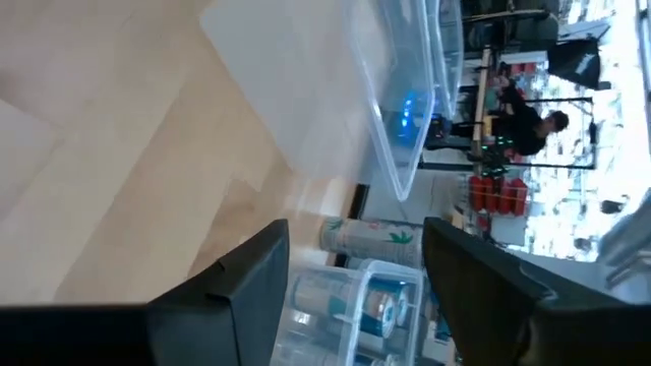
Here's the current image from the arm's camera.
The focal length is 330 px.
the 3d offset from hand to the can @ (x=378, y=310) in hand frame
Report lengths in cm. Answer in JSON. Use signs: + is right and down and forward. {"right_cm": 5.1, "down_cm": 21.1, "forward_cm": 20.2}
